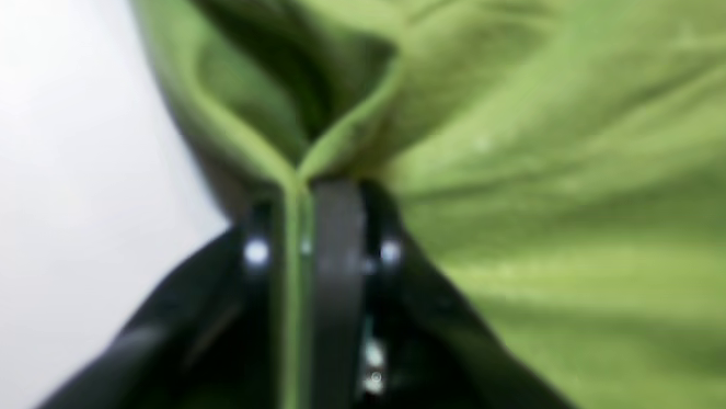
(1) Where along the depth axis is point (452, 240), counting from the camera?
Solution: around 121 millimeters
(2) Which object lies further away from the lens, point (441, 303) or point (434, 222)?
Solution: point (434, 222)
(3) Range to point (477, 233)?
Solution: around 123 millimeters
(4) So how far away from us is point (61, 6) in this picture?
Solution: around 109 millimeters
(5) What's the 3D distance point (61, 6) to point (441, 303)?
Solution: around 87 millimeters
(6) Estimate the camera's range to point (14, 398).
Solution: around 96 millimeters
(7) Give me the direct distance from point (452, 240) to point (14, 398).
Solution: around 86 millimeters
